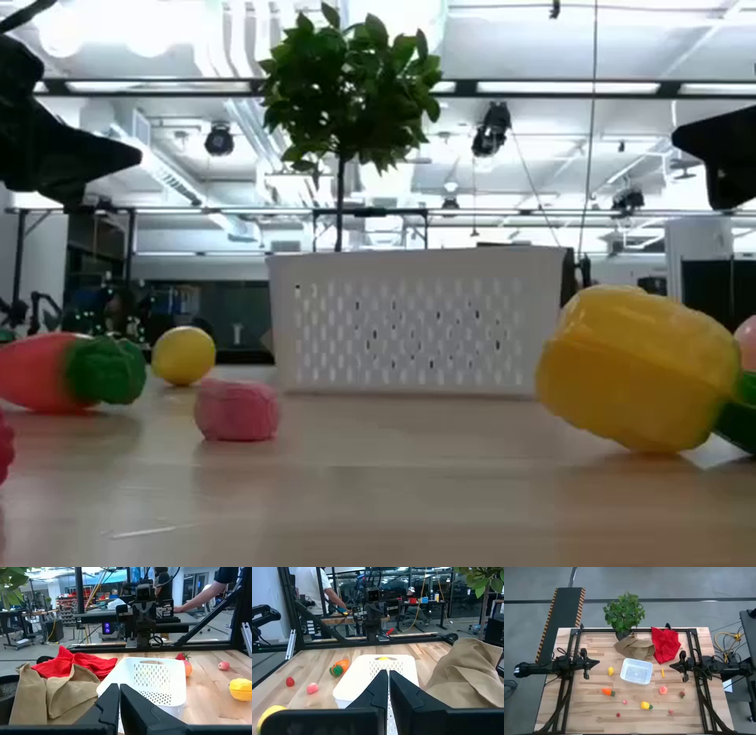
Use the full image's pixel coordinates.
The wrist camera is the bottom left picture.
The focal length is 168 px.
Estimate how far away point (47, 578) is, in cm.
425.3
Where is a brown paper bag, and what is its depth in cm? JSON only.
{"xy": [53, 695], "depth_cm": 32.3}
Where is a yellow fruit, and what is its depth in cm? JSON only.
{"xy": [243, 689], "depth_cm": 34.7}
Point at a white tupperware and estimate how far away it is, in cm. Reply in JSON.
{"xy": [156, 683], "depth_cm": 40.4}
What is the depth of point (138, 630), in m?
0.696
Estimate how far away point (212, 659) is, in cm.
57.9
